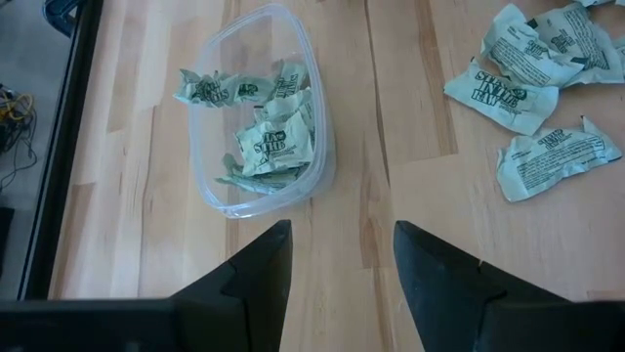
horizontal and vertical end effector correction for the green-and-white Stevia packet at pixel x=548, y=156 (inches; use signs: + is right and up) ... (4.3, 0.5)
